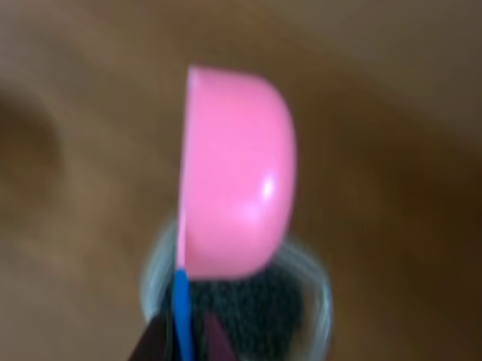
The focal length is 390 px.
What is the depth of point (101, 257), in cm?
35.2
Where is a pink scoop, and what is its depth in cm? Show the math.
Pixel: (238, 158)
Edge pixels: (182, 172), (293, 179)
Apparent span = √((293 - 182)² + (179 - 172)²) = 111 px
Real span ≈ 3.4 cm
Depth = focal length · real span / apparent span = 390 · 3.4 / 111 = 11.9 cm
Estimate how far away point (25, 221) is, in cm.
33.8
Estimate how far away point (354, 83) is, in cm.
50.2
